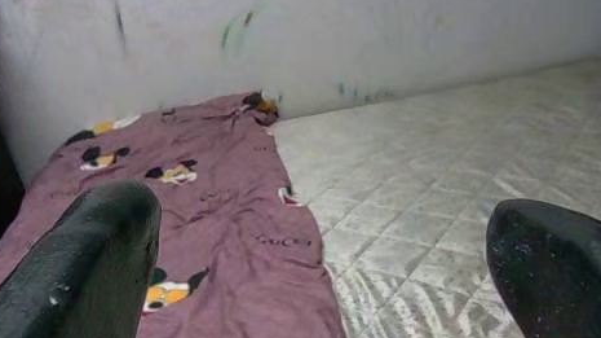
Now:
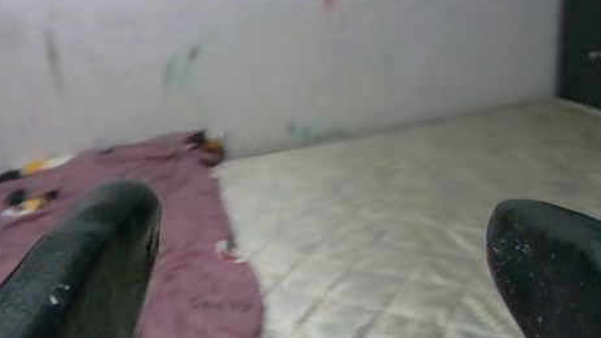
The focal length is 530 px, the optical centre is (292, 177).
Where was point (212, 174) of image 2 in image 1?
[268, 131]
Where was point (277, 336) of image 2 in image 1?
[337, 266]
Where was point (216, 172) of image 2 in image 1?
[272, 130]
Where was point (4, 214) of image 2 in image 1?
[82, 168]
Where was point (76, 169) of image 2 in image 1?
[143, 128]
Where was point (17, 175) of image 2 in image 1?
[90, 134]
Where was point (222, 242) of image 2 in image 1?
[283, 189]
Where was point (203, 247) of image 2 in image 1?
[265, 194]
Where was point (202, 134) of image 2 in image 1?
[257, 95]
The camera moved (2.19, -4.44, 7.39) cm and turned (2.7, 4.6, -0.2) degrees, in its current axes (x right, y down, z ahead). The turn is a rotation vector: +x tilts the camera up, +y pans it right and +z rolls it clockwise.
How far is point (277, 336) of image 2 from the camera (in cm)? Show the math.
Same point in image 1: (337, 266)
Lens distortion: small
With the camera's turn undone = (337, 266) rotated by (-2.7, -4.6, 0.2) degrees = (294, 292)
Shift in y = 292 - 336 = -44 px
Pixels from centre = 292 - 177 = 115 px
Depth = (focal length * move down - pixels from centre * move ahead) / shift = (530 * (-4.44) - 115 * 7.39) / (-44) = (-2353.2 - 849.85) / (-44) = -3203.05 / (-44) = 72.8 cm
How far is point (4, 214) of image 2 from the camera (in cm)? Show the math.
Same point in image 1: (82, 168)
Lens distortion: small
With the camera's turn undone = (82, 168) rotated by (-2.7, -4.6, 0.2) degrees = (31, 192)
Shift in x = 31 - 4 = 27 px
Pixels from centre = 31 - 292 = -261 px
Depth = (focal length * move right - pixels from centre * move ahead) / shift = (530 * 2.19 - (-261) * 7.39) / 27 = (1160.7 - (-1928.79)) / 27 = 3089.49 / 27 = 114.4 cm
